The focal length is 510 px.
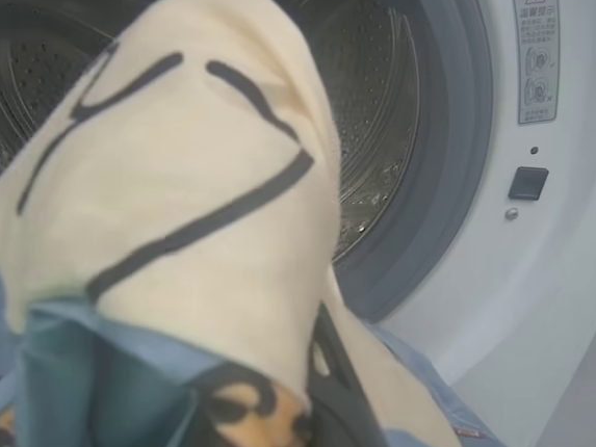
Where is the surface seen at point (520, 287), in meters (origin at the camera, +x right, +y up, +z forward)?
(0.160, -0.047, 0.363)

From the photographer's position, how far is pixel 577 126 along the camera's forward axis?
31.4cm

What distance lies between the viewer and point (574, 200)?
1.091ft

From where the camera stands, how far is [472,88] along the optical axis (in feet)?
0.964

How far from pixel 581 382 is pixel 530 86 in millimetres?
738

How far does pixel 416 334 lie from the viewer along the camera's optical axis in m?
0.380

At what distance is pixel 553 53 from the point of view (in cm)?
29.4

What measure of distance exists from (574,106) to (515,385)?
0.218 m

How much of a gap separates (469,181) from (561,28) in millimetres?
98

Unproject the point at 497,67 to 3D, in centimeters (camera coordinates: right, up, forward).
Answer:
(11.4, 8.9, 29.4)

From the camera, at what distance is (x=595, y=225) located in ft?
1.097

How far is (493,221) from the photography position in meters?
0.343

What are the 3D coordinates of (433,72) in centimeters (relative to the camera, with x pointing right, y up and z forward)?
(7.8, 8.7, 30.1)

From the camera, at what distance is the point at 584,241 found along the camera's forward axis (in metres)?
0.339

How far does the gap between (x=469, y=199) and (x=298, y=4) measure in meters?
0.162

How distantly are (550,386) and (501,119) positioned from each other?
9.24 inches

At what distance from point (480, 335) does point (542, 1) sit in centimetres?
22.5

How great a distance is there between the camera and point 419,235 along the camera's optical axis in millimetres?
338
